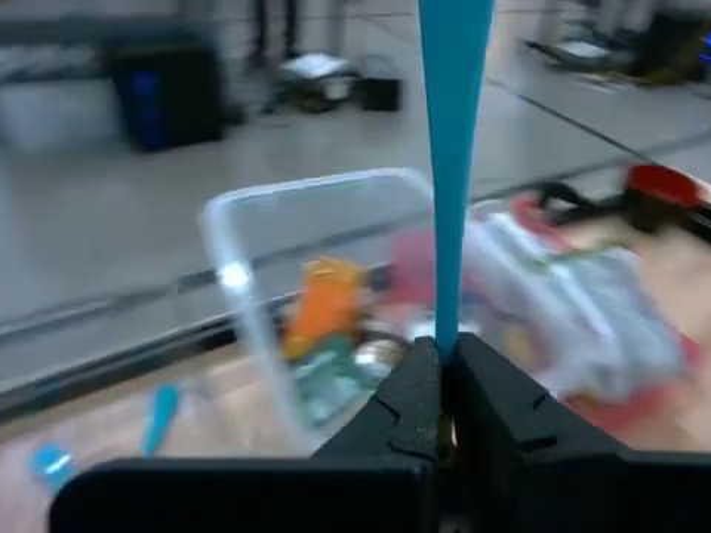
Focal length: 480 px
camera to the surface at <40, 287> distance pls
171.4 centimeters
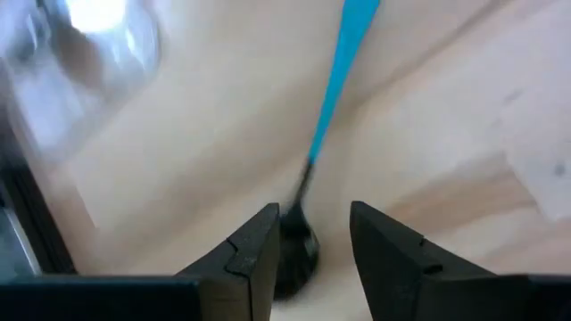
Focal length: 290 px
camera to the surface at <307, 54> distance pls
16.2 centimeters
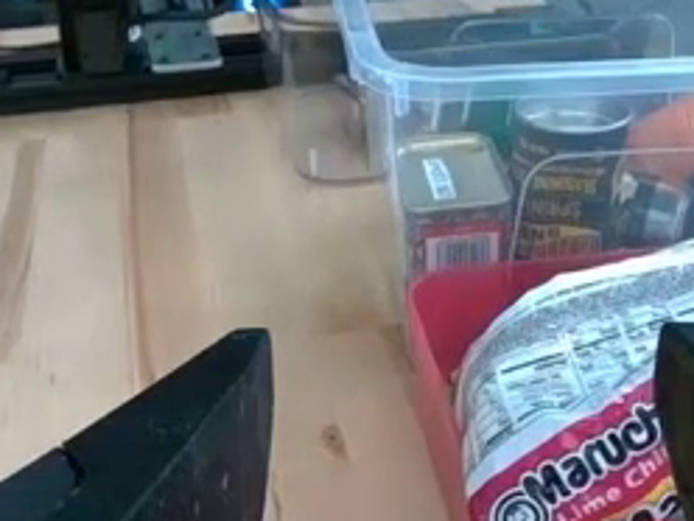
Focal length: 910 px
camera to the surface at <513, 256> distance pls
36.5 centimeters
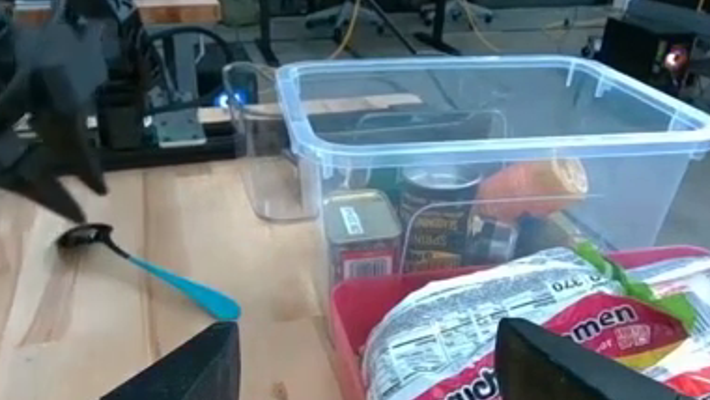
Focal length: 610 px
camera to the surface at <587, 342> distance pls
22.7 centimeters
